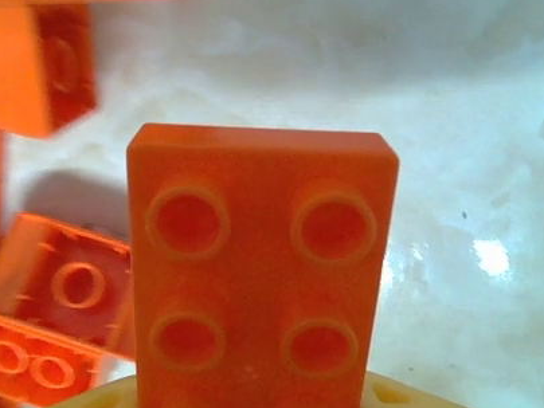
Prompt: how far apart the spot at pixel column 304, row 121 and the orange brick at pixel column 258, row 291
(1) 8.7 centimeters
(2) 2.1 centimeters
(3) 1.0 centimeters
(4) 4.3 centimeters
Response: (1)

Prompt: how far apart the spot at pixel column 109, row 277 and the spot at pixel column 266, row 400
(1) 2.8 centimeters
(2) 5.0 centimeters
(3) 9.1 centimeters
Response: (3)

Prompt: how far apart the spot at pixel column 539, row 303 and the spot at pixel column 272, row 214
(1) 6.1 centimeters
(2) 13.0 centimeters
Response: (2)

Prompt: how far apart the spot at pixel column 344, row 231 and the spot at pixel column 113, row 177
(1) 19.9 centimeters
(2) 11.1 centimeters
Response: (2)

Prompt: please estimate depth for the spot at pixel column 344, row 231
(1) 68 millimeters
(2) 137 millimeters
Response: (1)

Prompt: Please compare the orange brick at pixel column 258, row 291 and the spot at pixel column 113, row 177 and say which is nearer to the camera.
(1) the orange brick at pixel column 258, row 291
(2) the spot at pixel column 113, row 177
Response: (1)

